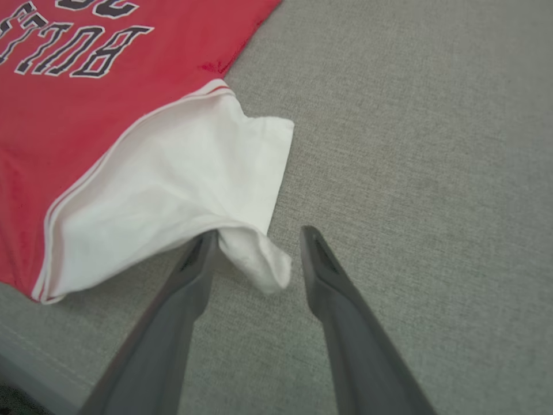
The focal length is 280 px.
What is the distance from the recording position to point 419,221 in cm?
15.8

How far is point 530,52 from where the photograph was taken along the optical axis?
23.4 centimetres

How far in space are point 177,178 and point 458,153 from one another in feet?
0.54

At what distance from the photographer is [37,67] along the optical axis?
0.20 meters

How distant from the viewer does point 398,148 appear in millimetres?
177

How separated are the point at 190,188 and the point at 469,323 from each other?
148 mm

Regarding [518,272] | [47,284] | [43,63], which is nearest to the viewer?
[47,284]

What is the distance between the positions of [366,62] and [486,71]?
0.09 meters

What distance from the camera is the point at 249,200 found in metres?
0.15

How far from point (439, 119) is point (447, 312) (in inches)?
4.68

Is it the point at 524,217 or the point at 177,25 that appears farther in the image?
the point at 177,25

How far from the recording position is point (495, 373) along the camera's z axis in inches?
5.17

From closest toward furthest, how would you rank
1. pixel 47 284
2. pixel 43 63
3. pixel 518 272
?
pixel 47 284, pixel 518 272, pixel 43 63

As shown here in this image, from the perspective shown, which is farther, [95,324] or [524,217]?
[524,217]

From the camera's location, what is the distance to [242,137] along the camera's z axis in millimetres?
164

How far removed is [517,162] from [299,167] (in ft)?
0.43

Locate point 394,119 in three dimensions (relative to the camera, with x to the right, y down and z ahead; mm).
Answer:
(74, -56, 186)

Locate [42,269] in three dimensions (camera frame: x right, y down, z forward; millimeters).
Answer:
(-113, 30, 125)

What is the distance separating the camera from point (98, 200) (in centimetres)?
13.4

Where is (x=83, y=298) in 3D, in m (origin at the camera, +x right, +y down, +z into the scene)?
(-0.101, 0.048, 0.136)

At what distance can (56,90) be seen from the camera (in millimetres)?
186

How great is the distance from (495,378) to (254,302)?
112 mm

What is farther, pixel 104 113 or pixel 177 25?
pixel 177 25
